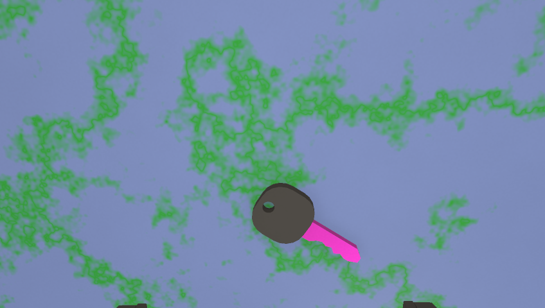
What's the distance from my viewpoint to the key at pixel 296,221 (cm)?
12.9 centimeters
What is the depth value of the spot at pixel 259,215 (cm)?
12.9 centimeters
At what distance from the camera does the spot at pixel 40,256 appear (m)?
0.143 meters
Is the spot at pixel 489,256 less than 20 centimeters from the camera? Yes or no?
yes
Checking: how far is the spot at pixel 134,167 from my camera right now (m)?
0.130 meters
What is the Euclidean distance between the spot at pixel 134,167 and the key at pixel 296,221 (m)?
0.057 meters
